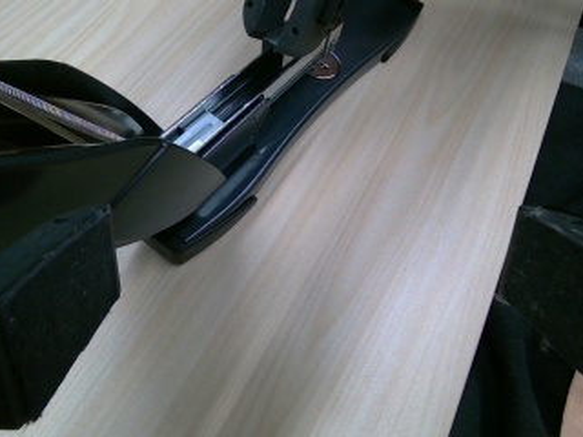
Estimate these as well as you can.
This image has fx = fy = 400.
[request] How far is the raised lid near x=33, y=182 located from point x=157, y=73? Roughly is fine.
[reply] About 0.17 meters
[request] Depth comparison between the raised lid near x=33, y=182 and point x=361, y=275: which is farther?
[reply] Point x=361, y=275
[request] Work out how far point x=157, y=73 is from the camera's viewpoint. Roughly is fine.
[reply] About 0.23 meters
